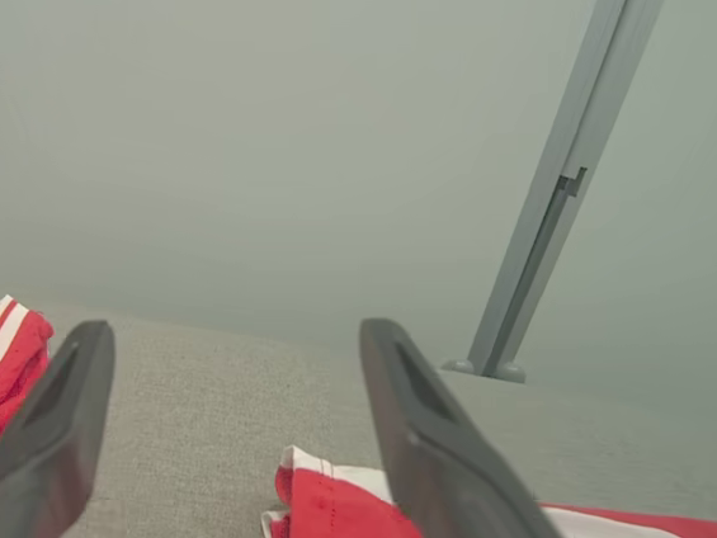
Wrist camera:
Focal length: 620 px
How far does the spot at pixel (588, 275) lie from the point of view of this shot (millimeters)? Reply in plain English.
I'd estimate 817 mm.
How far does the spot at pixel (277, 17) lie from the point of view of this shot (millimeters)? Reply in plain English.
I'd estimate 634 mm.
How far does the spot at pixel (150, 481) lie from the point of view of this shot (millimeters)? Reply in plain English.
I'd estimate 289 mm.
